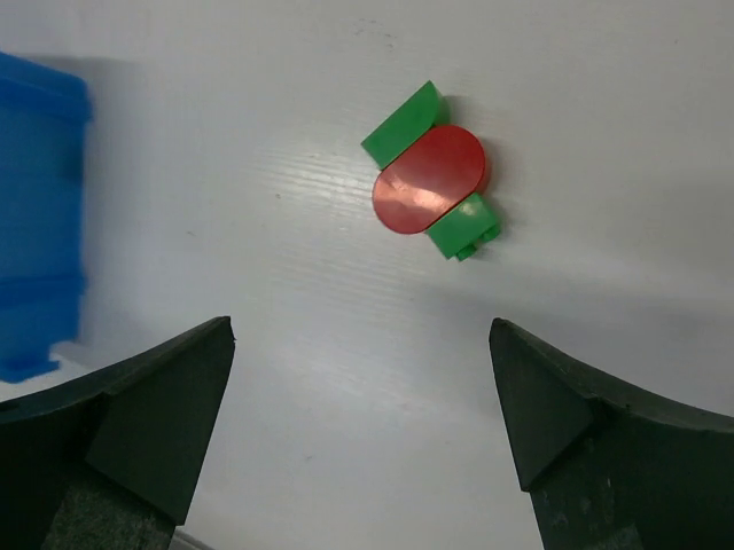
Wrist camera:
How should I move, left or right, to get my gripper in line with the green lego at pixel <424, 111>? Format: JSON
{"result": "right"}

Can you tell how far the green lego at pixel <424, 111> is from the camera? Use cm. Format: JSON
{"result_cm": 22.4}

